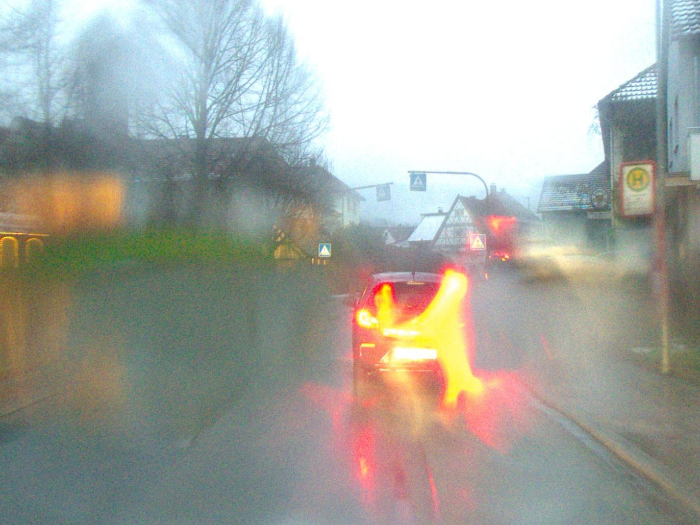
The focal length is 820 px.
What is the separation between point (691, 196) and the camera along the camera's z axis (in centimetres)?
1954

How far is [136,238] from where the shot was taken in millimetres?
56957

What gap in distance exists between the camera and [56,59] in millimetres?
14760

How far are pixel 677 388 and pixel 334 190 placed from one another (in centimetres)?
3196

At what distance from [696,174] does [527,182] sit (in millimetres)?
21854

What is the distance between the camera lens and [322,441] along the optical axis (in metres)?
7.46

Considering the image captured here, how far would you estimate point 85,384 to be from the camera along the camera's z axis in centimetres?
1117

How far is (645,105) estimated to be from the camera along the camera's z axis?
110 feet

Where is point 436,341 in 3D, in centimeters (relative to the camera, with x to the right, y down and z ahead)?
(106, 92, 1002)

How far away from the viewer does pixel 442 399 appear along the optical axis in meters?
9.91

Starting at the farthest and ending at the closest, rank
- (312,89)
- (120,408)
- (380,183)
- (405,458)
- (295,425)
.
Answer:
(380,183) > (312,89) > (405,458) > (120,408) > (295,425)

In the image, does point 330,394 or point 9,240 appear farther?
point 9,240

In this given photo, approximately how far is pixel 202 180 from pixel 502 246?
1889 cm

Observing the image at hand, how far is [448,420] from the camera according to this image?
9.82 metres

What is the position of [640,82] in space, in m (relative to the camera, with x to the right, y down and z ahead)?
(12.18, -7.18, 34.08)

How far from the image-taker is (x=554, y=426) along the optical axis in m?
8.18

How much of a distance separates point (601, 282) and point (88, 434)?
764 inches

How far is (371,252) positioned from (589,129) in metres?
26.6

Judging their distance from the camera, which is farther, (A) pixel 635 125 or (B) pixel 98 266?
(A) pixel 635 125

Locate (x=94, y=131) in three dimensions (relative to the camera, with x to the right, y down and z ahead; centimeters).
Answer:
(-502, -245, 1646)

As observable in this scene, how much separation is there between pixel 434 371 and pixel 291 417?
2.20 metres

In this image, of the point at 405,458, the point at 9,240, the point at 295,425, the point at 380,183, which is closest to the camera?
the point at 295,425

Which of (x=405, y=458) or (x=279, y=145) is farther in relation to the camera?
(x=279, y=145)
